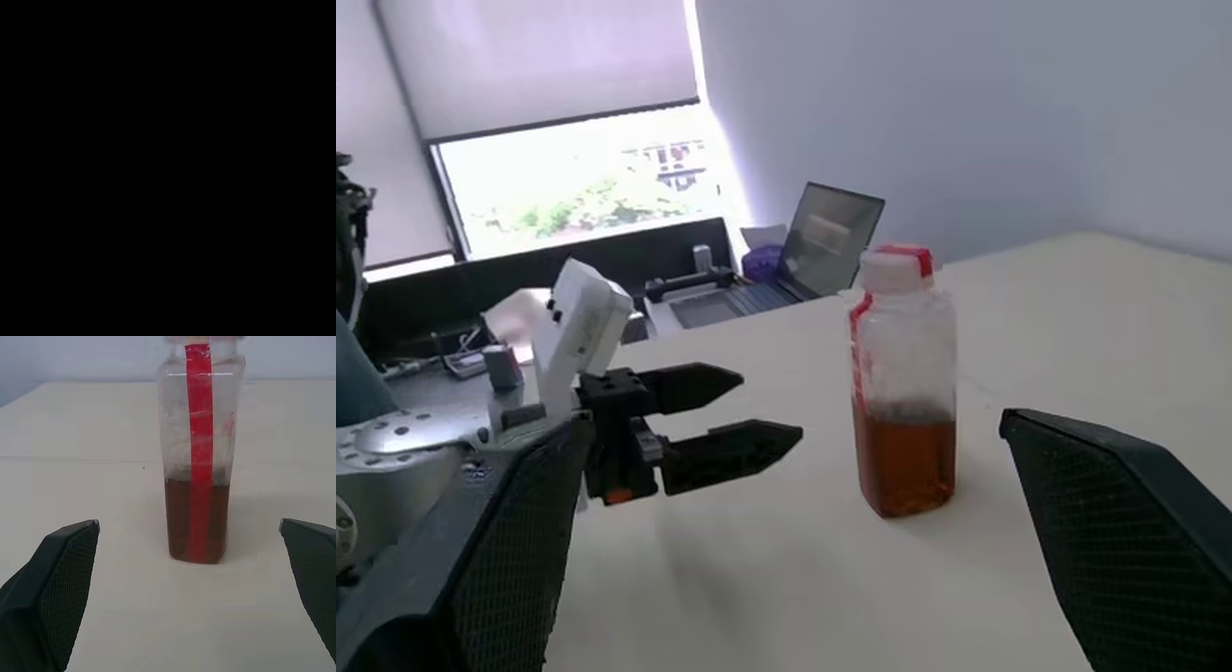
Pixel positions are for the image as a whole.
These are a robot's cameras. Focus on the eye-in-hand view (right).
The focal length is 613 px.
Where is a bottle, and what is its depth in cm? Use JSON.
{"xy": [906, 404], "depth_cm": 34.7}
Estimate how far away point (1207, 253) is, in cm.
67.7
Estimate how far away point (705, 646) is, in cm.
30.6
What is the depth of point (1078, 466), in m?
0.082
